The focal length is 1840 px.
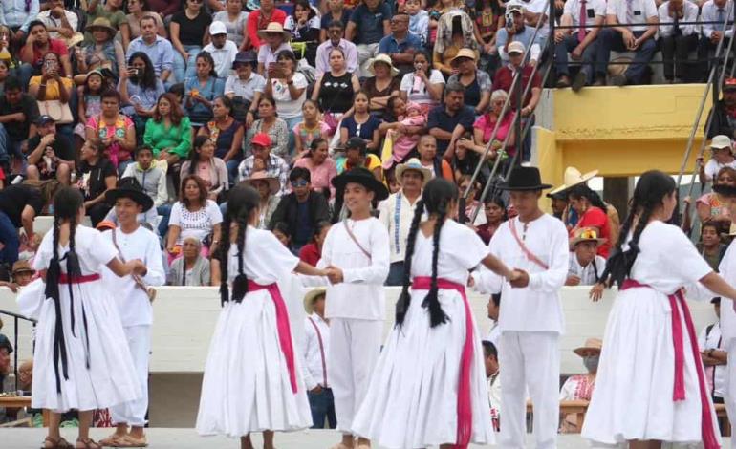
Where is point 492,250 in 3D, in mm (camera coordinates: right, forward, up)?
(874, 12898, -184)

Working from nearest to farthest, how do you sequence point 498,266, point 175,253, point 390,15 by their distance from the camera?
point 498,266 < point 175,253 < point 390,15

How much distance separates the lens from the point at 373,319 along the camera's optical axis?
1339 centimetres

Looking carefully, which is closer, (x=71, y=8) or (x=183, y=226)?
(x=183, y=226)

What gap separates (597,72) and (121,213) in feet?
28.1

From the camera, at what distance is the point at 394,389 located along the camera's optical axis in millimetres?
12172

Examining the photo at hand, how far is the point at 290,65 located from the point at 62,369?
957 cm

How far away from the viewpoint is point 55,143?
2197 cm

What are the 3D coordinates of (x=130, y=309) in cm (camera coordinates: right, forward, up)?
(-181, 1398, -64)

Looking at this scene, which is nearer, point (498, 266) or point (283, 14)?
point (498, 266)

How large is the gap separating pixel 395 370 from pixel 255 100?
1017 centimetres

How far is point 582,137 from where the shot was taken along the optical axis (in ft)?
69.5

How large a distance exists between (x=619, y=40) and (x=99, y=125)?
244 inches

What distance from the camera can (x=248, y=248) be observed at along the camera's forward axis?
1281 centimetres

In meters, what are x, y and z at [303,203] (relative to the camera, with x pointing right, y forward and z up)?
(-0.67, 19.20, 0.21)

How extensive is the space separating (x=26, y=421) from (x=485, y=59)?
813cm

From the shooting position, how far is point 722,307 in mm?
12719

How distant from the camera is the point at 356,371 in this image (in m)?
13.4

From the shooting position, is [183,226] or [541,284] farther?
[183,226]

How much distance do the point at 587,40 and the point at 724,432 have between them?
665cm

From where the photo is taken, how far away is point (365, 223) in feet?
44.1

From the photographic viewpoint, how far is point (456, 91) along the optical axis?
20.6m

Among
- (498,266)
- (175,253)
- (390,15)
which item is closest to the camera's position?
(498,266)
